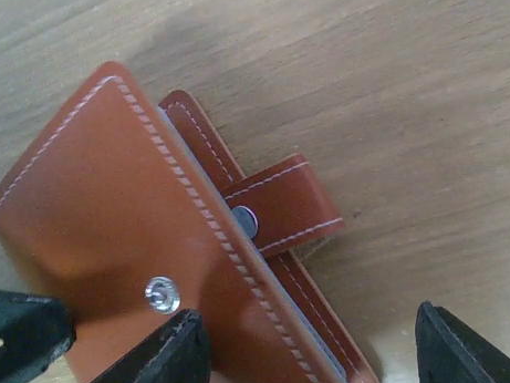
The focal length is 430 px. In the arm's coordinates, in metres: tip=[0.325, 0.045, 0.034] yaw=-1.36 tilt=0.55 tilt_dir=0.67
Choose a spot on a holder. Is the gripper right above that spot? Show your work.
Holder: at (132, 215)
Spot straight below the gripper: (312, 333)
Error right in the picture ≈ -0.041 m
Error up in the picture ≈ 0.026 m
Picture right, in the arm's axes = (cos(yaw), sin(yaw)) = (cos(-1.36), sin(-1.36)) = (0.209, -0.978)
Picture up, in the arm's axes = (-sin(yaw), cos(yaw)) = (0.978, 0.209)
Move = error right × picture right + error up × picture up = -0.041 × (0.209, -0.978) + 0.026 × (0.978, 0.209) = (0.017, 0.046) m
New position = tip + move = (0.325, 0.045) + (0.017, 0.046) = (0.342, 0.091) m
Distance to move = √(0.017² + 0.046²) = 0.049 m
Lined up (within 0.02 m)? 0.049 ≥ 0.02, so no
